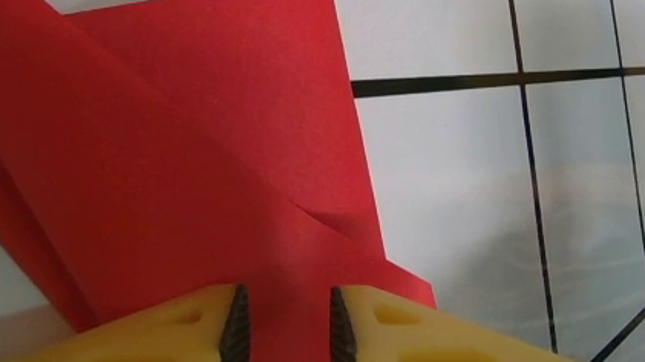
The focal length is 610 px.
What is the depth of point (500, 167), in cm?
17.6
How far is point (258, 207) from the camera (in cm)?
10.0
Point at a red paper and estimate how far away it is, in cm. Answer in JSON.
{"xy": [158, 149], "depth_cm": 9.0}
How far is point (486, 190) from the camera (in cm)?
16.9
